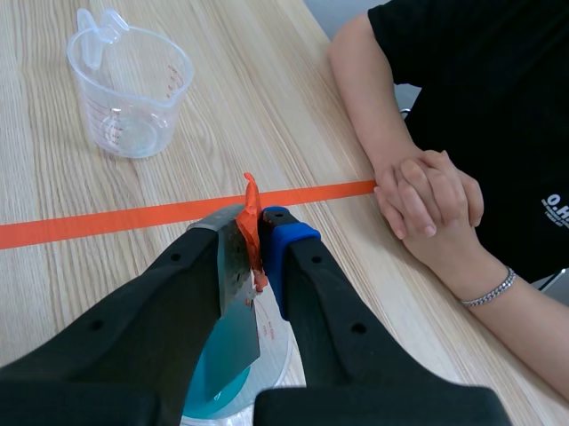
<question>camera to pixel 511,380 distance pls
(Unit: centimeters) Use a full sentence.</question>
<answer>The distance between the lens and pixel 511,380 is 37.3 cm.</answer>
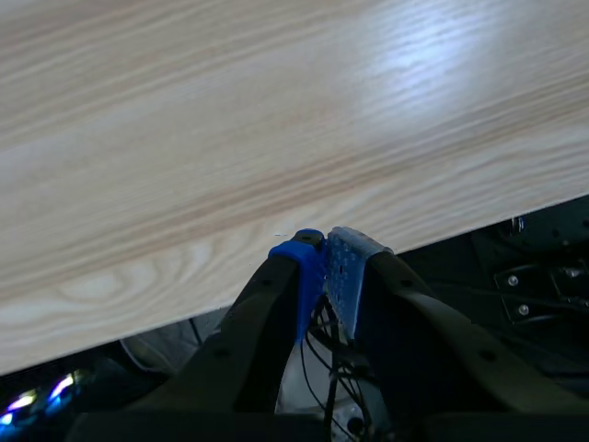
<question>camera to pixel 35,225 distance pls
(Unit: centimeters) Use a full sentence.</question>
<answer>The distance between the lens and pixel 35,225 is 19.6 cm.</answer>
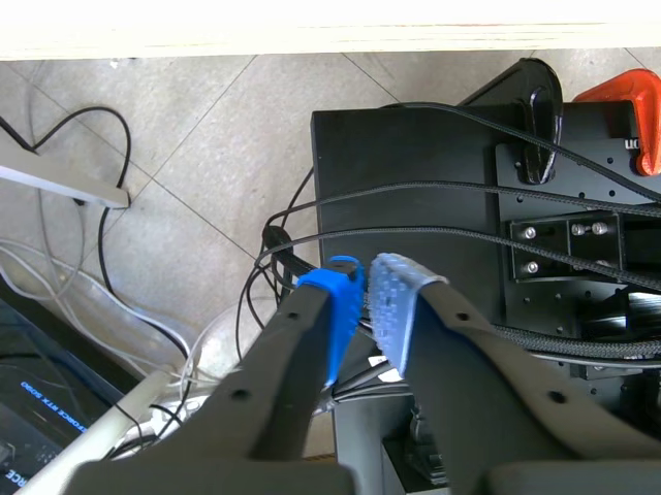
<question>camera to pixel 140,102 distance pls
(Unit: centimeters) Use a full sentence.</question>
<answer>The distance between the lens and pixel 140,102 is 77.9 cm.</answer>
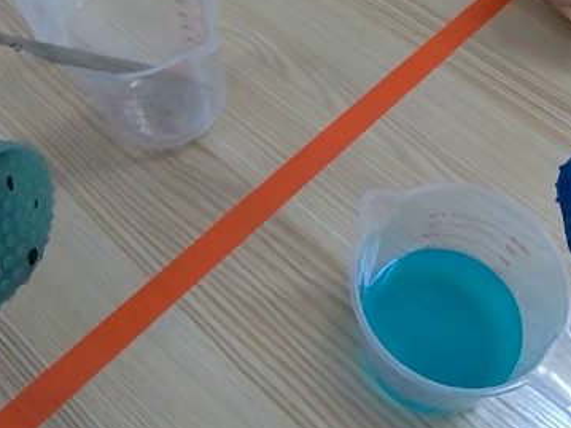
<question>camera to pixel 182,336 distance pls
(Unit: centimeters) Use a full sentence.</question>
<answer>The distance between the lens and pixel 182,336 is 34.3 cm.</answer>
